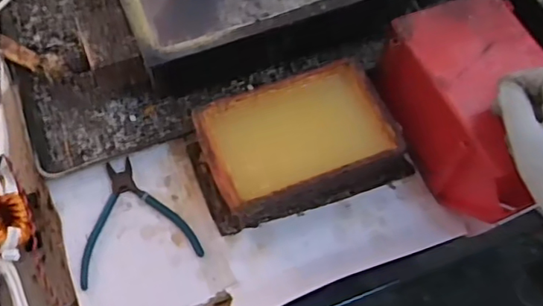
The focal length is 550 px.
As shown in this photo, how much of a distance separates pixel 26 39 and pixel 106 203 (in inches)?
10.54

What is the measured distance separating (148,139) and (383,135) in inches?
10.66

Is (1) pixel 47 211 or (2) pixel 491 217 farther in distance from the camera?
(1) pixel 47 211

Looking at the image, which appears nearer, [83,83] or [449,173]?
[449,173]

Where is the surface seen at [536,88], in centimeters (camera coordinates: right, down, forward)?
(23.8, -5.7, 49.8)

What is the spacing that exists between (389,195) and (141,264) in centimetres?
28.3

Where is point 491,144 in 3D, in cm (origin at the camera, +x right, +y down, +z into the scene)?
(20.7, -0.8, 52.1)

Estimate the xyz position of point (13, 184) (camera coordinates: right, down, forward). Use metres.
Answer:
(-0.270, 0.033, 0.574)

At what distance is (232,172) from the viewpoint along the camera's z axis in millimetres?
566

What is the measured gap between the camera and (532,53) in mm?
596

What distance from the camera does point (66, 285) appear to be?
0.575m

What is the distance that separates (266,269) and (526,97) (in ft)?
0.991

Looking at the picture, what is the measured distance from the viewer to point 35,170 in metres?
0.620

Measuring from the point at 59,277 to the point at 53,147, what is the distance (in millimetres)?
155

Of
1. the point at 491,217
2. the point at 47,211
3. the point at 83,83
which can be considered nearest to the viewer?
the point at 491,217

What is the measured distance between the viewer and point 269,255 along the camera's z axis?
58.9 cm

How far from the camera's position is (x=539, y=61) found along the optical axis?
0.588 meters

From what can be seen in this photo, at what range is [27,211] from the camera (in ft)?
1.908

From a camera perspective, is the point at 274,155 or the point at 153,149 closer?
the point at 274,155

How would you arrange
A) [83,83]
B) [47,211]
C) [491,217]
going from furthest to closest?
[83,83] → [47,211] → [491,217]

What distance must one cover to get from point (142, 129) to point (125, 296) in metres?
0.197

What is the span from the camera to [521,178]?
50.8 cm

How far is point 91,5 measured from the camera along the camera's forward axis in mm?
754
